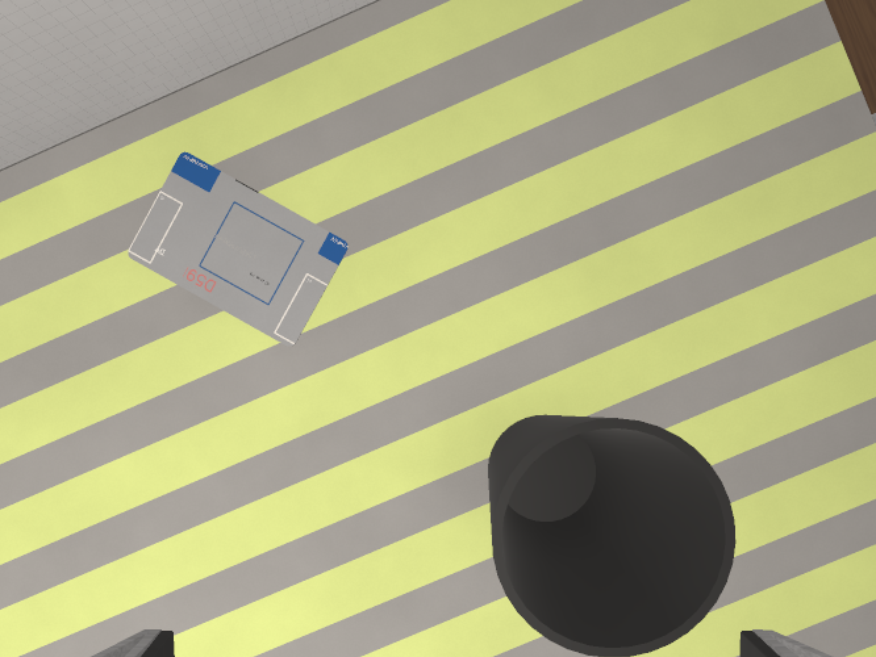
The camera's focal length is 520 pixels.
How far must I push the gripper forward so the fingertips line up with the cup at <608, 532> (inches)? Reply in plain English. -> Moving straight along its axis, the tool tip reaches the level of the cup at <608, 532> after 4.3in.
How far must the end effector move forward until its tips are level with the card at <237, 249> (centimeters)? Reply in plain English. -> Depth-wise, along the approach, the card at <237, 249> lies in front of the fingers by 14.2cm.
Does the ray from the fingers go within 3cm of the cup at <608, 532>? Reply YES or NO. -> NO
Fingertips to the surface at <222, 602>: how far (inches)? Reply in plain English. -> From the end effector fingertips to the surface at <222, 602> it is 7.1in.
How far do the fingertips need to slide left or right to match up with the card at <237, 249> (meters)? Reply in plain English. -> Seen from the wrist camera, the card at <237, 249> is offset from the fingertips by 0.087m left.
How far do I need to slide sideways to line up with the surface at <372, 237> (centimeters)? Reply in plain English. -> For the fingers to line up with the surface at <372, 237>, the hand should shift 2.6cm left.
